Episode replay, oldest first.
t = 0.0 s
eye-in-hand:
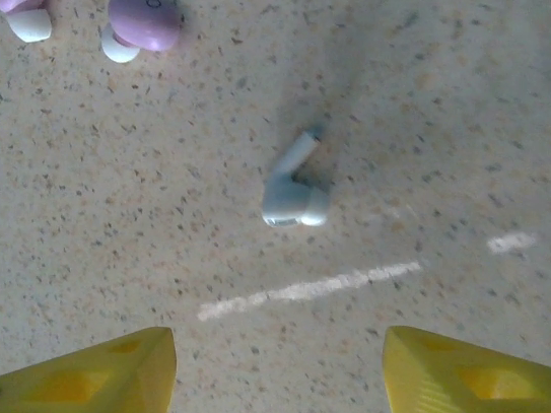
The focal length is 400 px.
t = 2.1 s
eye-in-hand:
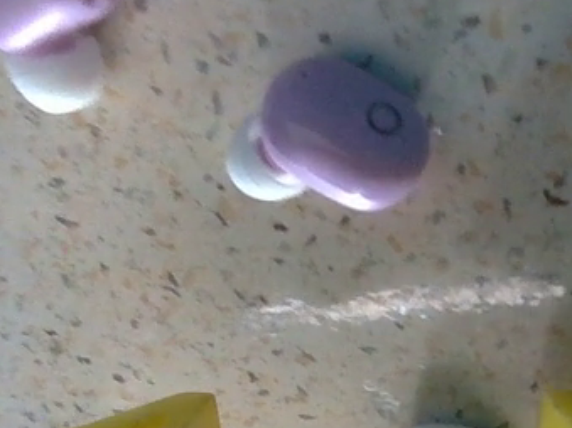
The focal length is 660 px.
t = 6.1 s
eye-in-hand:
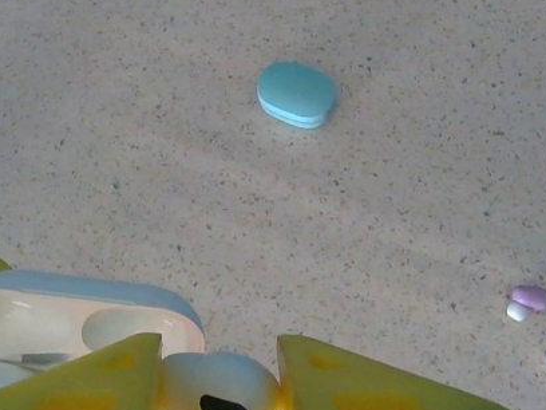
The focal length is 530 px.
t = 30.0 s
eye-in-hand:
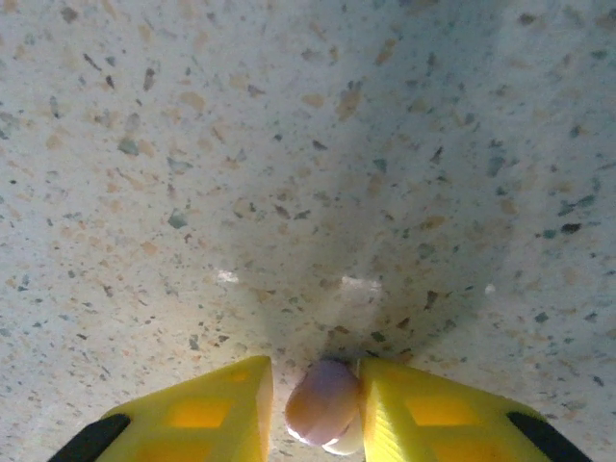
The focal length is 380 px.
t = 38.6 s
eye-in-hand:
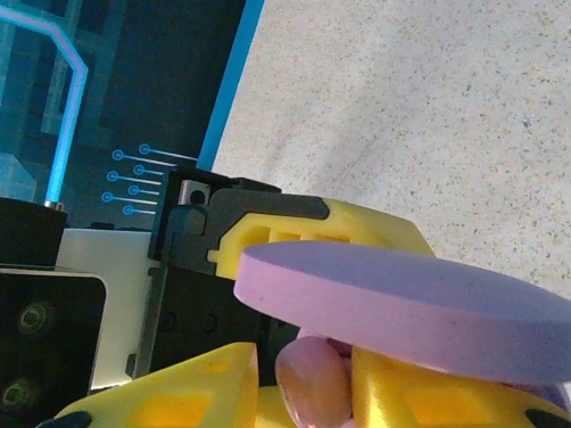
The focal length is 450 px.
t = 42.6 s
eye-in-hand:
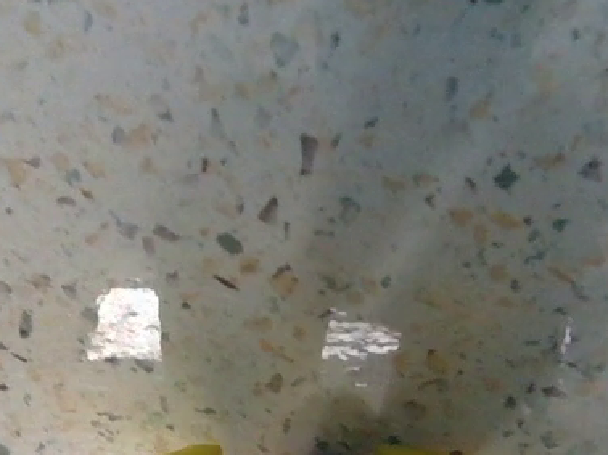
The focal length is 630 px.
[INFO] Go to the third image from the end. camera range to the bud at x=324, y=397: 3.2 inches
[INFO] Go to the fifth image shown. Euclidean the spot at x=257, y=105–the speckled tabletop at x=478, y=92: 13.5 inches
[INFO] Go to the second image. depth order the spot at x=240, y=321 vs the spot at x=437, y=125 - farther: The spot at x=240, y=321
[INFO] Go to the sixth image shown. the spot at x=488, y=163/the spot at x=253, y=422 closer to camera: The spot at x=488, y=163
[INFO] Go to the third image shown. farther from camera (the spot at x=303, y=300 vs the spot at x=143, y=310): The spot at x=303, y=300
